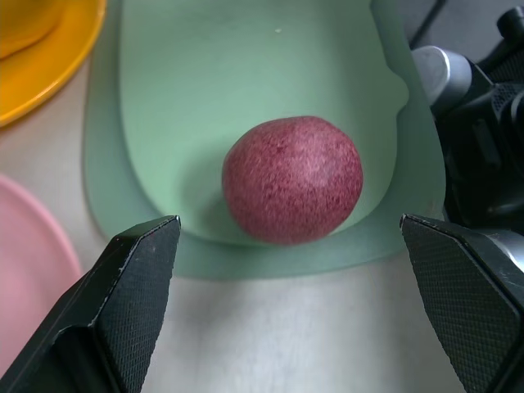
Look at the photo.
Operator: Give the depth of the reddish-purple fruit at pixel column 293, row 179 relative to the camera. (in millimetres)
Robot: 122 millimetres
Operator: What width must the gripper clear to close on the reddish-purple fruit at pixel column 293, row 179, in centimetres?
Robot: 6.0 centimetres
